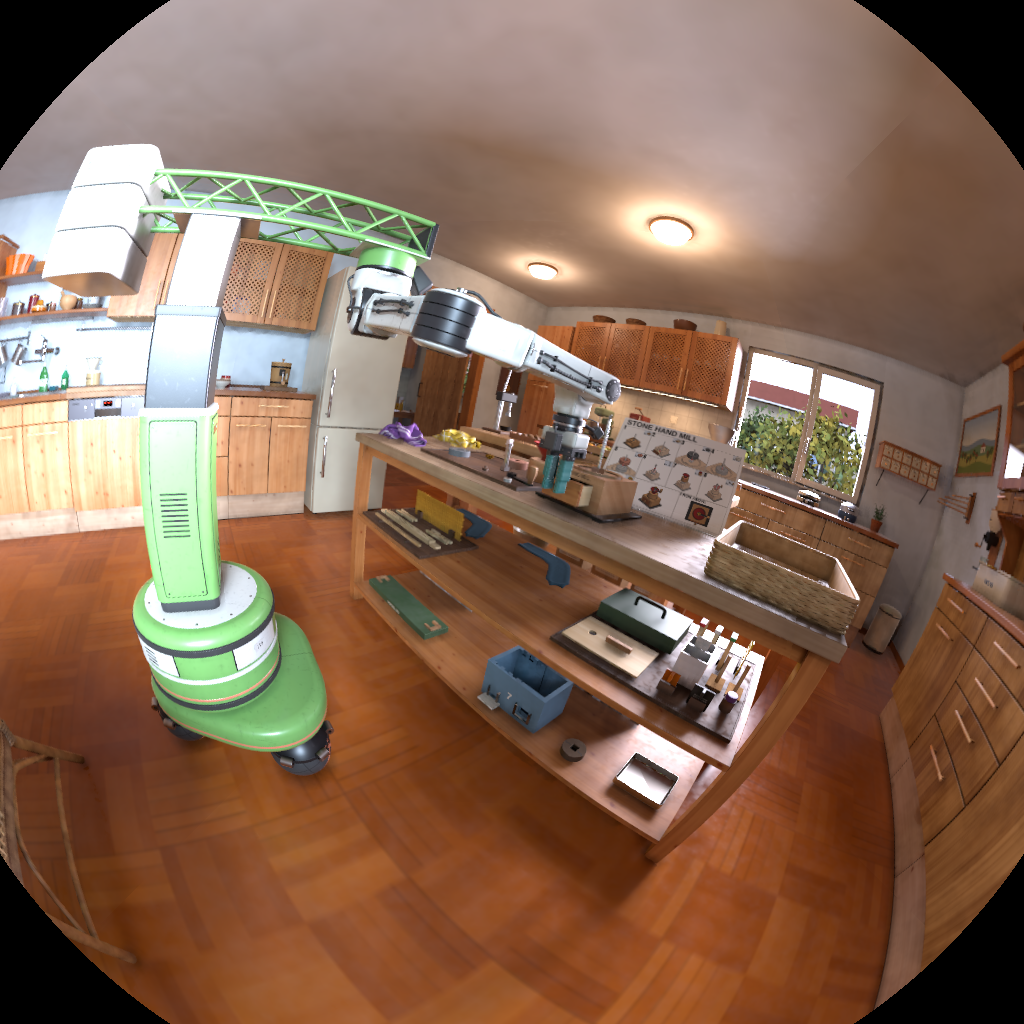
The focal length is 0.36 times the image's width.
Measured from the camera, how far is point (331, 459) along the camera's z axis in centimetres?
244.8

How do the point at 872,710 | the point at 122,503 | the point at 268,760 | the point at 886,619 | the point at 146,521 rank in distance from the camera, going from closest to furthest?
1. the point at 146,521
2. the point at 268,760
3. the point at 872,710
4. the point at 122,503
5. the point at 886,619

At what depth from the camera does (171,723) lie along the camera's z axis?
22.44 inches

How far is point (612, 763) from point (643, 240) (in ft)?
9.765

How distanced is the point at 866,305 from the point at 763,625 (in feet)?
9.070

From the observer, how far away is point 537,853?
0.676m

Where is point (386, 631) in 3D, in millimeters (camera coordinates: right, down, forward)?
(-549, 523, 1506)

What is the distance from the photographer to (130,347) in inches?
57.36

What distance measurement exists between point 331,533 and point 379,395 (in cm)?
106.8

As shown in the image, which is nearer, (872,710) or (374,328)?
(374,328)

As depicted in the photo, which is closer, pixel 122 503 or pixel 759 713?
pixel 759 713

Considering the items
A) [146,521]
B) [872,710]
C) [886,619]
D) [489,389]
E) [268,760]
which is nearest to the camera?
[146,521]

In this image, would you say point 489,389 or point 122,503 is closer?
point 122,503

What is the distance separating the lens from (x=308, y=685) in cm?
79.8

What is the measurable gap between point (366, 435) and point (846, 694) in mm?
2965

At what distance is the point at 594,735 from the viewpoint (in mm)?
1033

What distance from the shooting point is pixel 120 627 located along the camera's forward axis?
2.840 feet

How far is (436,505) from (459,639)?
0.568 meters

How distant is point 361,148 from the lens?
4.150 feet

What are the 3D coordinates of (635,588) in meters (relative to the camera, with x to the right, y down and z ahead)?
(0.647, 0.401, 1.845)

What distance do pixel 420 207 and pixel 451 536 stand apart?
248.1 cm

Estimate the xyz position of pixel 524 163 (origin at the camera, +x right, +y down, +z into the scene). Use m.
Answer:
(0.069, -1.931, 1.414)

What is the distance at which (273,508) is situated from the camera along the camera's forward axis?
7.636 feet
